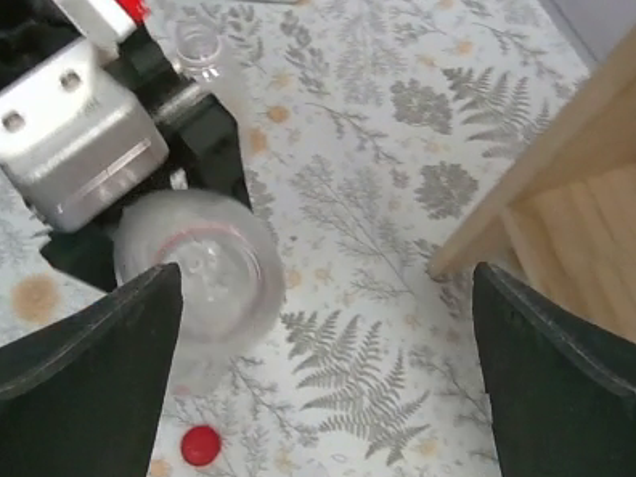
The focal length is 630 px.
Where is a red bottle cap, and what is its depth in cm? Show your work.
Position in the image: (199, 445)
Endpoints: (201, 426), (201, 466)
Span in pixels = 466 - 426 = 40 px
True span ~ 3.1 cm
Distance = focal length * true span / span in pixels = 630 * 3.1 / 40 = 48.8 cm
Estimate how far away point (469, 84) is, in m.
0.651
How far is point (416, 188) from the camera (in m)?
0.609
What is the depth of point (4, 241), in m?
0.566
